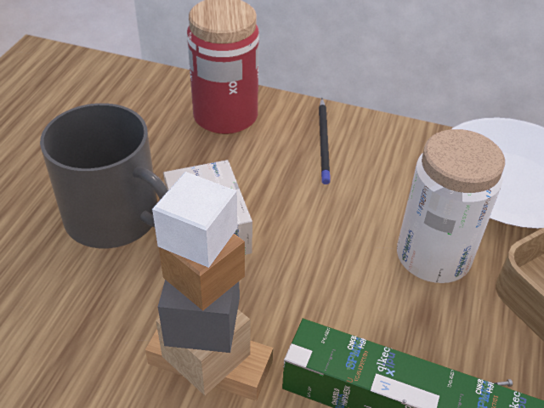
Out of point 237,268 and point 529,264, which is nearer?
point 237,268

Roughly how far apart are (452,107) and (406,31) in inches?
6.07

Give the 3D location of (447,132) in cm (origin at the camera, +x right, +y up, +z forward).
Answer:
(14.3, 5.8, 54.4)

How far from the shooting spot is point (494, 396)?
0.472m

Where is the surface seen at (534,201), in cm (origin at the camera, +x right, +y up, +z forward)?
(26.1, 0.2, 66.7)

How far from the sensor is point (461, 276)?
1.943ft

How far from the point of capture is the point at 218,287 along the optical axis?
429mm

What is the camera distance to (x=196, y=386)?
49.4 cm

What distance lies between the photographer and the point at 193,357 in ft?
1.529

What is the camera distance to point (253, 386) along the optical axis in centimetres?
49.9

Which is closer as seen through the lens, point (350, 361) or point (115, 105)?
point (350, 361)

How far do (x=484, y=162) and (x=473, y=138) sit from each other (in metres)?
0.029

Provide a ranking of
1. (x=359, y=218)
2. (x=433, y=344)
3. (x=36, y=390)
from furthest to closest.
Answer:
(x=359, y=218) → (x=433, y=344) → (x=36, y=390)

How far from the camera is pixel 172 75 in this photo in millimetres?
809

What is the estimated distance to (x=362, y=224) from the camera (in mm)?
645

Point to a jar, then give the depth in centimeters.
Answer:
(450, 204), 52.2 centimeters

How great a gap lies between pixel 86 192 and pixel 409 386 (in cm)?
30.3

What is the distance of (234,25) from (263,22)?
0.465 metres
